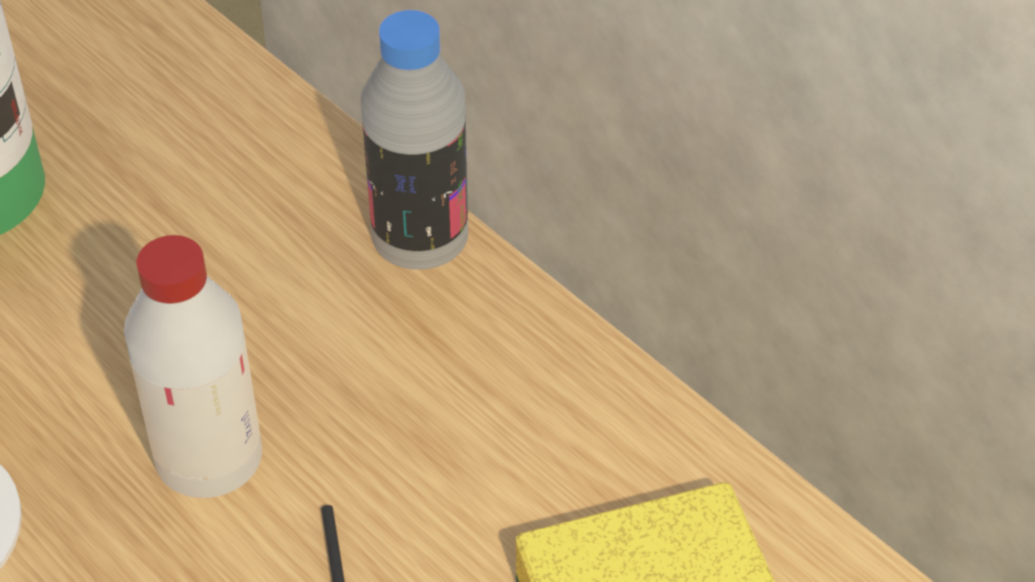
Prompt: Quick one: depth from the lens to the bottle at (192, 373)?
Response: 90.2 cm

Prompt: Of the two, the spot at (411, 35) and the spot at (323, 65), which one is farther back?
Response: The spot at (323, 65)

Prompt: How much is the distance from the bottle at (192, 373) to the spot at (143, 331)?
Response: 2.9 cm

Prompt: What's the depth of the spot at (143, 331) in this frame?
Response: 89.7 cm

